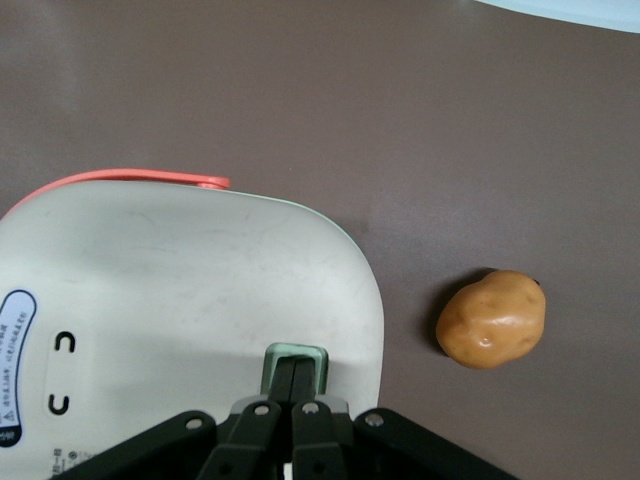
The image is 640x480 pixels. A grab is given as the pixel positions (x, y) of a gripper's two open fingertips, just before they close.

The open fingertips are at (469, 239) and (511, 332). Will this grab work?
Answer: No

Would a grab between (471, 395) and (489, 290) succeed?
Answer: No

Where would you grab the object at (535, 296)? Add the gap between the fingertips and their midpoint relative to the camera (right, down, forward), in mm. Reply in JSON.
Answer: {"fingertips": [[467, 271], [510, 363]], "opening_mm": 86, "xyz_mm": [137, 64, 320]}

